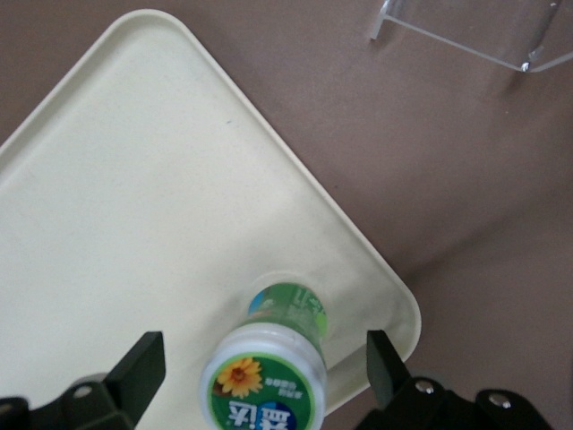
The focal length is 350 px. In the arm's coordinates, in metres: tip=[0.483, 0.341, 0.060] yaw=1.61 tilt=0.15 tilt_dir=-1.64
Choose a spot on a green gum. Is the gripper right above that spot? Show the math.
Green gum: pixel (266, 385)
Where the gripper would land: (268, 334)
Offset right in the image ≈ 0.001 m
Offset up in the image ≈ -0.015 m
Image right, in the arm's axes = (cos(yaw), sin(yaw)) = (cos(1.61), sin(1.61)) = (-0.039, 0.999)
Image up, in the arm's axes = (-sin(yaw), cos(yaw)) = (-0.999, -0.039)
Move = offset right * image right + offset up * image up = 0.001 * (-0.039, 0.999) + (-0.015) * (-0.999, -0.039) = (0.015, 0.002) m
Target = tip + move = (0.483, 0.341) + (0.015, 0.002) = (0.498, 0.343) m
Distance to move = sqrt(0.015^2 + 0.002^2) = 0.015 m
Lined up (within 0.02 m)? 0.015 < 0.02, so yes
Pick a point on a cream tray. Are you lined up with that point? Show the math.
Cream tray: pixel (161, 197)
Where the gripper would land: (268, 334)
Offset right in the image ≈ -0.084 m
Offset up in the image ≈ 0.059 m
Image right, in the arm's axes = (cos(yaw), sin(yaw)) = (cos(1.61), sin(1.61)) = (-0.039, 0.999)
Image up, in the arm's axes = (-sin(yaw), cos(yaw)) = (-0.999, -0.039)
Move = offset right * image right + offset up * image up = -0.084 * (-0.039, 0.999) + 0.059 * (-0.999, -0.039) = (-0.056, -0.086) m
Target = tip + move = (0.483, 0.341) + (-0.056, -0.086) = (0.427, 0.255) m
Distance to move = sqrt((-0.056)^2 + (-0.086)^2) = 0.103 m
Lined up (within 0.02 m)? 0.103 >= 0.02, so no
